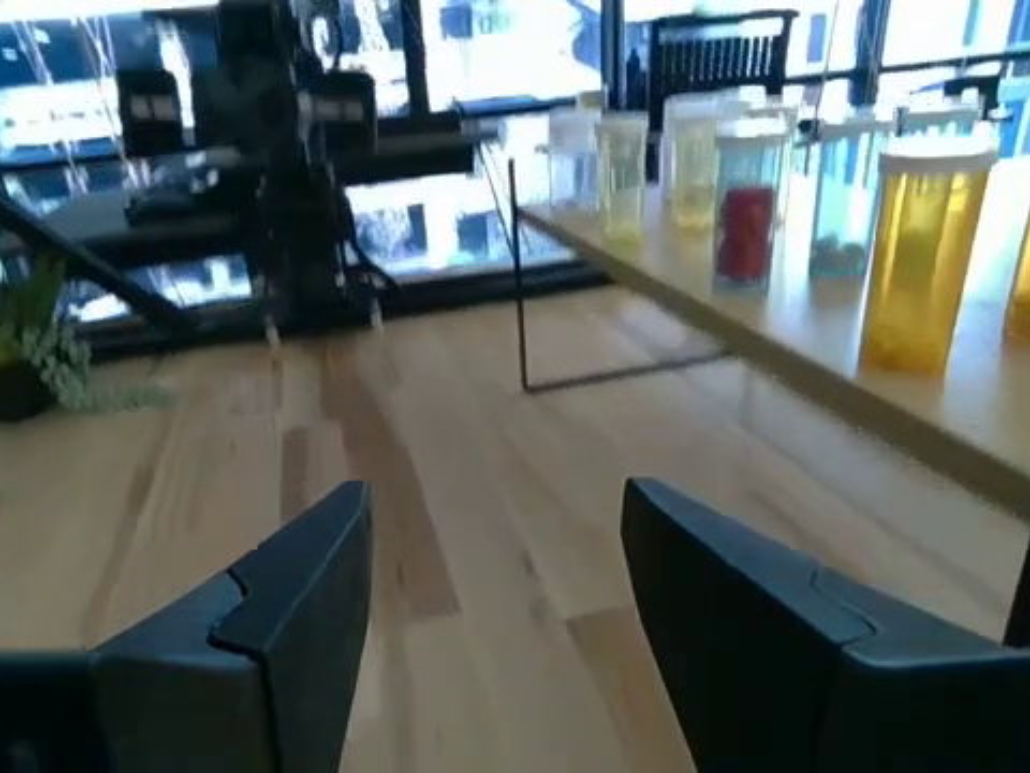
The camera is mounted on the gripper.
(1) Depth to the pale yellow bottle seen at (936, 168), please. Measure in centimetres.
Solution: approximately 17.3 centimetres
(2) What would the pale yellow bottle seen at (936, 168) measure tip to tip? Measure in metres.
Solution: approximately 0.063 metres
